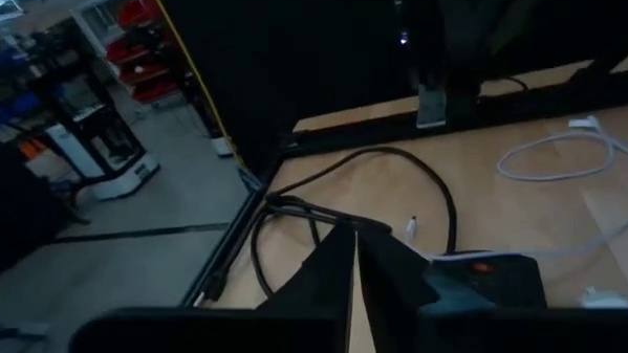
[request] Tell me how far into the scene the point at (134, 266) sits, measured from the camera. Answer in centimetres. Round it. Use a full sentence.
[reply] The point at (134, 266) is at a depth of 196 cm.
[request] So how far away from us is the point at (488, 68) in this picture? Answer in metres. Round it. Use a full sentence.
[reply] The range from the camera to the point at (488, 68) is 0.52 m.
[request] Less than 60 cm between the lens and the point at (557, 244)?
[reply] yes
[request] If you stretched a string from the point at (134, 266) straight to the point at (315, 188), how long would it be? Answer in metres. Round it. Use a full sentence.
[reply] Measured point to point, the point at (134, 266) and the point at (315, 188) are 1.79 m apart.
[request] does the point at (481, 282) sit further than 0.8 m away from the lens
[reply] no
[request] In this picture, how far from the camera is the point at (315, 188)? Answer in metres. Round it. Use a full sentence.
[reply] The point at (315, 188) sits 0.58 m from the camera.
